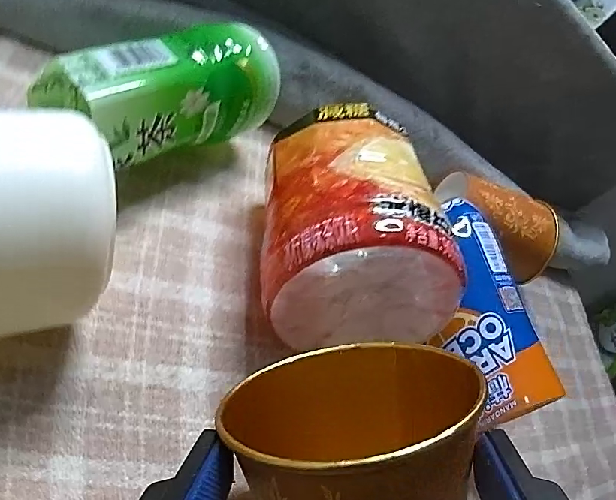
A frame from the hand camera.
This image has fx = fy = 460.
depth check: the point at 264,426 vs the point at 107,80, which is farther
A. the point at 107,80
B. the point at 264,426
-> A
How far is the point at 315,418 away from the point at 538,438?
A. 95.7 cm
B. 45.2 cm
C. 202.4 cm
D. 21.4 cm
-> D
Is the point at 538,438 located more distant from the camera compared to the point at 563,223?
A. No
B. Yes
-> A
depth from camera for the point at 116,375
A. 29.6 cm
B. 56.4 cm
C. 15.6 cm
D. 107.3 cm
-> C
If you measured straight from the point at 116,375 to the point at 107,80 with a ruler, what would you get?
A. 6.8 cm
B. 11.1 cm
C. 29.8 cm
D. 18.2 cm
-> B
